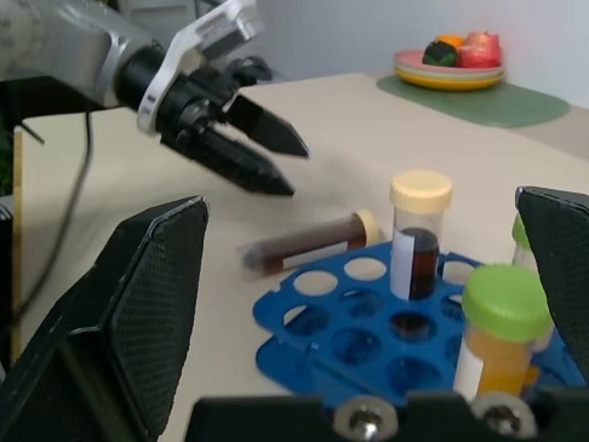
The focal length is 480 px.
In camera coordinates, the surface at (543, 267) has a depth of 9.3 centimetres.
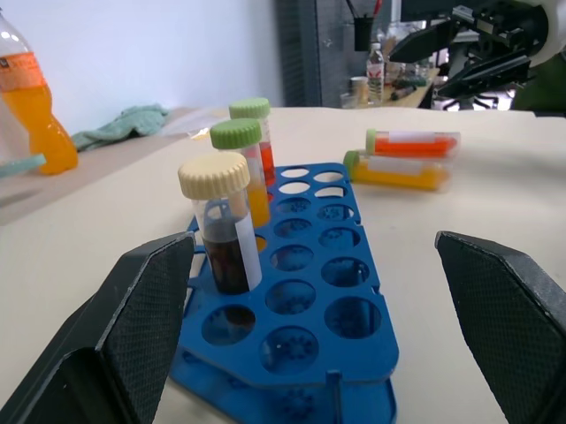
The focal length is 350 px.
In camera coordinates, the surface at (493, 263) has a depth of 7.3 centimetres.
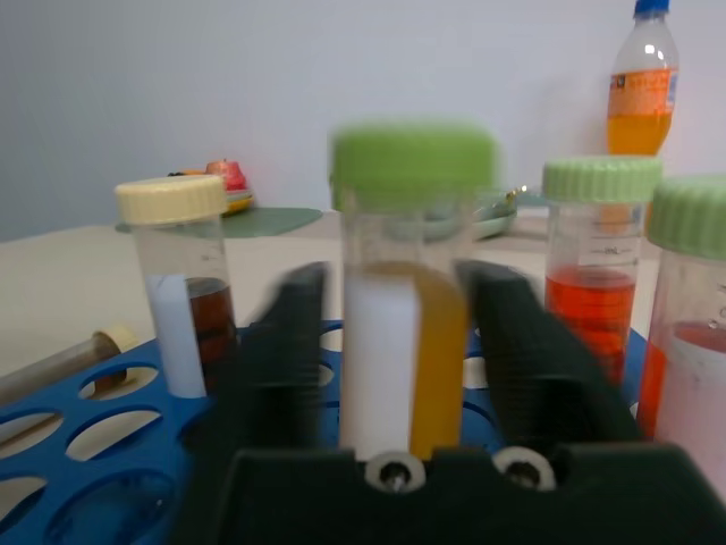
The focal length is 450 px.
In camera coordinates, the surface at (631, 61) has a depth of 47.4 centimetres.
